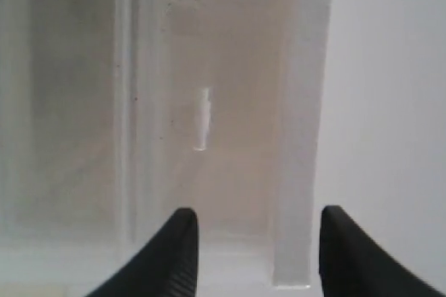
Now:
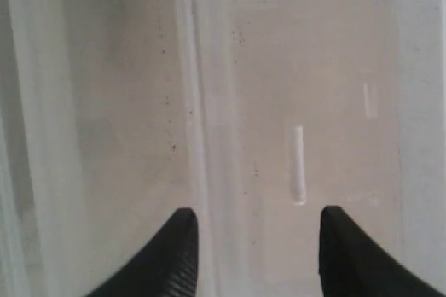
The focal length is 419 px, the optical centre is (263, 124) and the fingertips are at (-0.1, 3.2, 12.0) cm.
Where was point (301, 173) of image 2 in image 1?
[204, 126]
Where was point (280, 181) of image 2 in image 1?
[188, 131]
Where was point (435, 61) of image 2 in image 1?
[320, 50]
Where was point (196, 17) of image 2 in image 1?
out of view
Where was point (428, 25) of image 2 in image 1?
[318, 20]
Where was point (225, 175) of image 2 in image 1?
[145, 121]
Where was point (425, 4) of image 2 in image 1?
[318, 3]
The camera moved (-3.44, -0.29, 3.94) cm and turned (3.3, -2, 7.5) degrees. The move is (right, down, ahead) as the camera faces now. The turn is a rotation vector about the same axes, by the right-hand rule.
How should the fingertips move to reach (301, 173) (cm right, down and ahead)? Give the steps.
Match in image 1: (204, 126)
Lens distortion: small
With the camera's turn undone = (204, 126) rotated by (-3.3, 2, -7.5) degrees = (221, 157)
Shift in x = 221 - 301 = -80 px
Pixels from centre = 221 - 263 = -42 px
Depth = (focal length · move right - pixels from centre · move ahead) / shift = (419 · (-3.44) - (-42) · 3.94) / (-80) = (-1441.36 - (-165.48)) / (-80) = -1275.88 / (-80) = 15.9 cm
Right of the camera = (x - centre x) · depth / focal length = (301 - 263) · 15.9 / 419 = 1.4 cm
Down from the camera = (y - centre y) · depth / focal length = (173 - 124) · 15.9 / 419 = 1.9 cm
Offset = (right, down, depth) - fingertips = (1.4, 1.9, 15.9) - (-0.1, 3.2, 12.0) = (1.5, -1.3, 3.9) cm
Is that point where the fingertips would close? no
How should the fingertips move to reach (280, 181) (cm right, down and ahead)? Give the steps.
Match in image 1: (188, 131)
Lens distortion: small
With the camera's turn undone = (188, 131) rotated by (-3.3, 2, -7.5) degrees = (206, 164)
Shift in x = 206 - 280 = -74 px
Pixels from centre = 206 - 263 = -57 px
Depth = (focal length · move right - pixels from centre · move ahead) / shift = (419 · (-3.44) - (-57) · 3.94) / (-74) = (-1441.36 - (-224.58)) / (-74) = -1216.78 / (-74) = 16.4 cm
Right of the camera = (x - centre x) · depth / focal length = (280 - 263) · 16.4 / 419 = 0.7 cm
Down from the camera = (y - centre y) · depth / focal length = (181 - 124) · 16.4 / 419 = 2.2 cm
Offset = (right, down, depth) - fingertips = (0.7, 2.2, 16.4) - (-0.1, 3.2, 12.0) = (0.8, -1.0, 4.4) cm
Is that point where the fingertips would close? no
